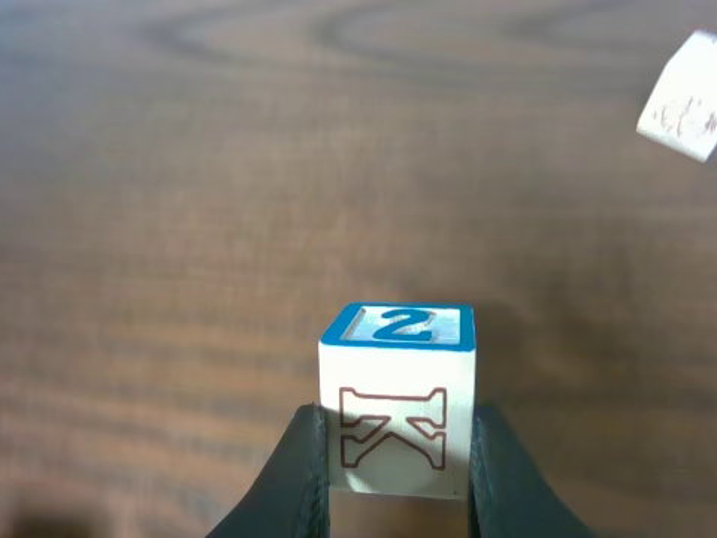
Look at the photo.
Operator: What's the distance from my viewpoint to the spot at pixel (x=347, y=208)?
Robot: 7.6 inches
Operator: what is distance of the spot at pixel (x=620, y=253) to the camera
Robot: 6.6 inches
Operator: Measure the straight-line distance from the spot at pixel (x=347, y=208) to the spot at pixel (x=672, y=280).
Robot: 4.8 inches
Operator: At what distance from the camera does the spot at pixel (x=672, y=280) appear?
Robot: 6.3 inches
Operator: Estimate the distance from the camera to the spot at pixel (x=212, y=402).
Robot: 6.1 inches
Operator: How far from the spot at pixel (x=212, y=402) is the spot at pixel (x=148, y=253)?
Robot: 2.7 inches
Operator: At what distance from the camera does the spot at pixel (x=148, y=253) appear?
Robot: 7.5 inches
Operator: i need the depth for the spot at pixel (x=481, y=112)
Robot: 8.5 inches
